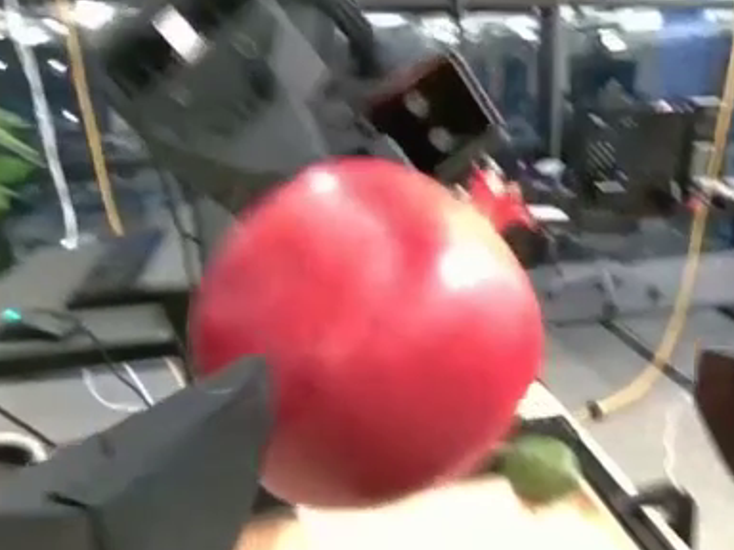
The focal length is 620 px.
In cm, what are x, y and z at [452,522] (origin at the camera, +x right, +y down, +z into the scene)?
(8.8, 25.3, 62.7)

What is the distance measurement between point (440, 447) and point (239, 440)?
0.217 ft

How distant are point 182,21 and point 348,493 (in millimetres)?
189

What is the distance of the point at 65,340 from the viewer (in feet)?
3.16

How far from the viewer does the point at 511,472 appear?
662 mm

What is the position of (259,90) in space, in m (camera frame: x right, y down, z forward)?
(-0.037, -0.065, 0.220)

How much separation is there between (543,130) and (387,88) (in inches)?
147.13

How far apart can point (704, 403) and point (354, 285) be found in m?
0.08

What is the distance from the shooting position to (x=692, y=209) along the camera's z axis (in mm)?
2361

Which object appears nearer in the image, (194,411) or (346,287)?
(194,411)

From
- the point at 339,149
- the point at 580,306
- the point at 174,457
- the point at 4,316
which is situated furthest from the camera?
the point at 580,306

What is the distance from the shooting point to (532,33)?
3514mm

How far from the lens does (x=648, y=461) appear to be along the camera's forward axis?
82.54 inches

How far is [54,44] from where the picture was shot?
10.573 feet

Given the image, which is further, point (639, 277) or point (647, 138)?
point (639, 277)

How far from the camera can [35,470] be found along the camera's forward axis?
0.07 m

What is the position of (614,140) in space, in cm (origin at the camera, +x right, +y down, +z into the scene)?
(96.7, -52.6, 230.9)

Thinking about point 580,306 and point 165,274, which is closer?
point 165,274

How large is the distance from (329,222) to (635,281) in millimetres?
3930

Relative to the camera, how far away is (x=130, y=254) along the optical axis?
1260mm

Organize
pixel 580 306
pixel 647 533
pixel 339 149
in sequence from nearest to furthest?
pixel 339 149 < pixel 647 533 < pixel 580 306

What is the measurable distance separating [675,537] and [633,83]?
12.132ft

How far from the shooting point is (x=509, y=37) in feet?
11.51
